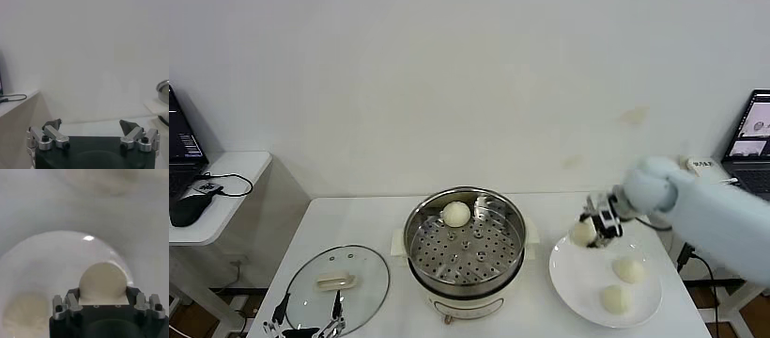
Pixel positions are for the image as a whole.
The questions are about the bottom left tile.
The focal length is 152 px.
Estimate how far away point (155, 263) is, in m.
0.385
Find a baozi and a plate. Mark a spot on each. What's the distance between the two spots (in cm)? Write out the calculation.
Baozi: pixel (102, 282), depth ~ 22.2 cm
Plate: pixel (31, 270), depth ~ 29.5 cm
Difference in the image plane ~ 13.6 cm
Depth difference = 29.5 - 22.2 = 7.3 cm
Distance = sqrt(difference in the image plane**2 + depth difference**2) = sqrt(13.6**2 + 7.3**2) = 15.4 cm
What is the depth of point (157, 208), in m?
0.383
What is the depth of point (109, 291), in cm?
22.0
